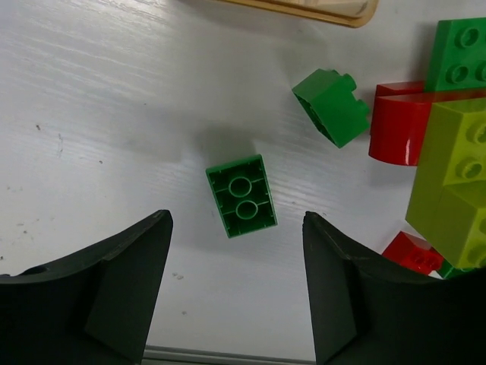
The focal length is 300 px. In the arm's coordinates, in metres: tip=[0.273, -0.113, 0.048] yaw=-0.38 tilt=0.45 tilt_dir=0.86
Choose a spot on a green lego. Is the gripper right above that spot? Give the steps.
Green lego: pixel (324, 94)
Where the gripper would land: (225, 194)
Gap right in the image ≈ 0.046 m
Gap up in the image ≈ 0.056 m
Image right, in the arm's axes = (cos(yaw), sin(yaw)) = (cos(-0.38), sin(-0.38)) = (0.929, -0.371)
Image up, in the arm's axes = (-sin(yaw), cos(yaw)) = (0.371, 0.929)
Move = gap right * image right + gap up * image up = 0.046 * (0.929, -0.371) + 0.056 * (0.371, 0.929) = (0.064, 0.035) m
Goal = tip + move = (0.273, -0.113) + (0.064, 0.035) = (0.337, -0.078) m
Length of the move = sqrt(0.064^2 + 0.035^2) = 0.073 m
Lined up (within 0.02 m)? 0.073 >= 0.02, so no
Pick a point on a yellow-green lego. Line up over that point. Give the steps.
Yellow-green lego: pixel (459, 220)
Where the gripper would land: (225, 194)
Gap right in the image ≈ 0.092 m
Gap up in the image ≈ 0.013 m (as if seen from straight overhead; perspective puts the point's pixel below the landing spot)
Image right, in the arm's axes = (cos(yaw), sin(yaw)) = (cos(-0.38), sin(-0.38)) = (0.929, -0.371)
Image up, in the arm's axes = (-sin(yaw), cos(yaw)) = (0.371, 0.929)
Move = gap right * image right + gap up * image up = 0.092 * (0.929, -0.371) + 0.013 * (0.371, 0.929) = (0.090, -0.022) m
Goal = tip + move = (0.273, -0.113) + (0.090, -0.022) = (0.363, -0.135) m
Length of the move = sqrt(0.090^2 + (-0.022)^2) = 0.093 m
Lined up to begin with (within 0.02 m)? 0.093 >= 0.02, so no
